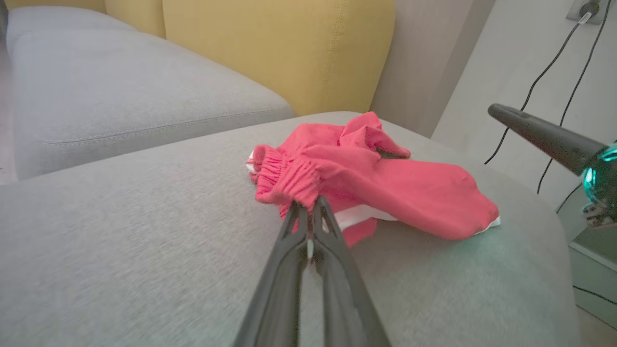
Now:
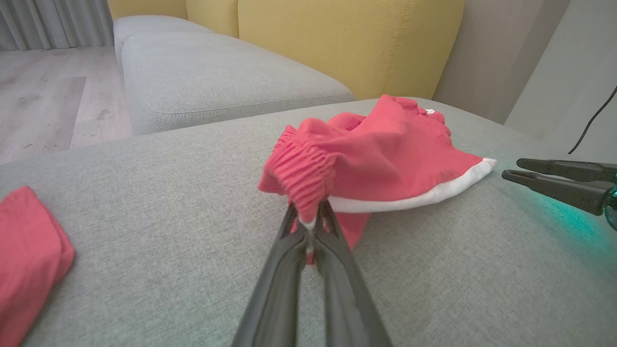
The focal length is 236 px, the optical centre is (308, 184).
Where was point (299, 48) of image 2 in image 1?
[232, 54]
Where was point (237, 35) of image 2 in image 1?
[163, 36]
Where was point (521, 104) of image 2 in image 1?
[448, 113]
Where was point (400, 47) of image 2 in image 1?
[336, 60]
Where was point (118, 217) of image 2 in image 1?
out of view
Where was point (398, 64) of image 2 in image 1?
[335, 77]
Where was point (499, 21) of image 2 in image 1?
[426, 36]
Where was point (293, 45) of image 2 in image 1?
[225, 49]
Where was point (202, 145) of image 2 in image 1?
[74, 208]
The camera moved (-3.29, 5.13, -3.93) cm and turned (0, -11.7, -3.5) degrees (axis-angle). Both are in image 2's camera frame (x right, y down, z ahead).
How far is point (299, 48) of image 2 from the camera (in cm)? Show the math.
In image 1: (232, 54)
Lens distortion: small
Without the rotation = (232, 54) rotated by (0, 11.7, 3.5) degrees = (290, 56)
Disparity in x = 290 − 299 = -9 px, too small to triangulate
Depth by eye ≈ 91.7 cm
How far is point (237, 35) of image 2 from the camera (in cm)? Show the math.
In image 1: (163, 36)
Lens distortion: small
Without the rotation = (163, 36) rotated by (0, 11.7, 3.5) degrees = (231, 43)
Disparity in y = 43 − 35 = 8 px, too small to triangulate
Depth by eye ≈ 137.4 cm
